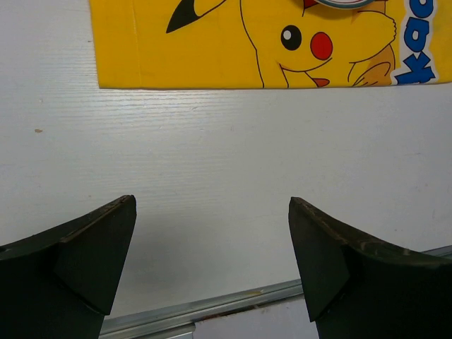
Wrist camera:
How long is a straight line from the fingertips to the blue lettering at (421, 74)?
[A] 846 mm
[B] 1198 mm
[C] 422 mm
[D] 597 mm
C
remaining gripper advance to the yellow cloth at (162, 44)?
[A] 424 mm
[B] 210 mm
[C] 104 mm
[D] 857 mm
B
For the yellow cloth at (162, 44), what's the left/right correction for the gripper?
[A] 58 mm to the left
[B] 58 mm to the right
A
